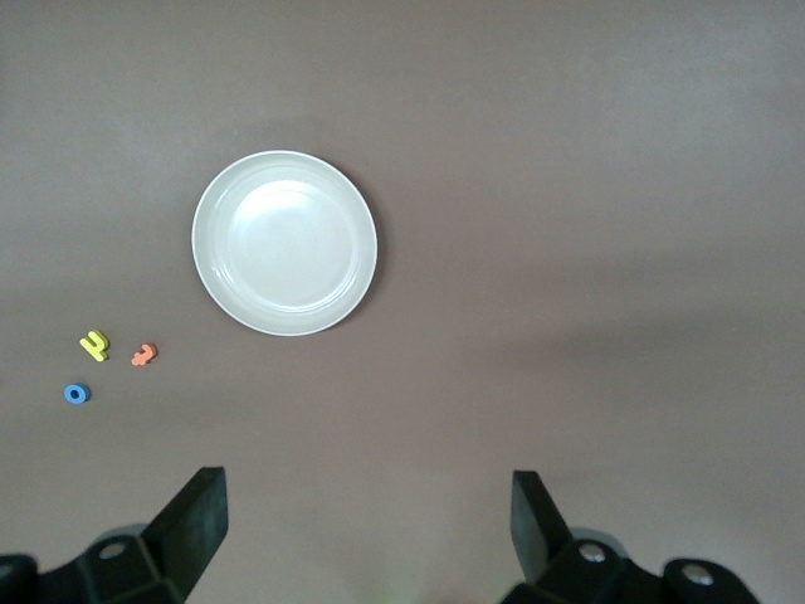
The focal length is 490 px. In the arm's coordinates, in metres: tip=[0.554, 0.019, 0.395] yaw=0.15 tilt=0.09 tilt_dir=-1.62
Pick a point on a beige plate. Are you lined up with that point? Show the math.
Beige plate: at (283, 242)
Where the gripper would land: (398, 284)
Gap right in the image ≈ -0.127 m
Gap up in the image ≈ 0.050 m
Image right, in the arm's axes = (cos(yaw), sin(yaw)) = (cos(0.15), sin(0.15)) = (0.989, 0.149)
Image up, in the arm's axes = (-sin(yaw), cos(yaw)) = (-0.149, 0.989)
Move = gap right × image right + gap up × image up = -0.127 × (0.989, 0.149) + 0.050 × (-0.149, 0.989) = (-0.133, 0.031) m
Target = tip + move = (0.554, 0.019) + (-0.133, 0.031) = (0.421, 0.050) m
Length of the move = √((-0.133)² + 0.031²) = 0.137 m
Lined up (within 0.02 m)? 0.137 ≥ 0.02, so no
